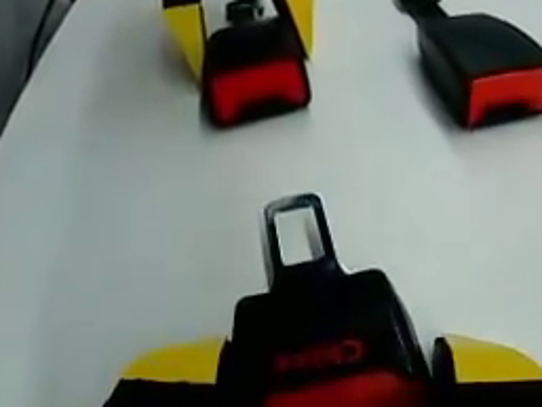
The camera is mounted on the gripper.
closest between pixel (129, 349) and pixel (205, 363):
Pixel (205, 363)
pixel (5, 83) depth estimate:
35.1 centimetres
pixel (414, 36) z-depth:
24.5 centimetres
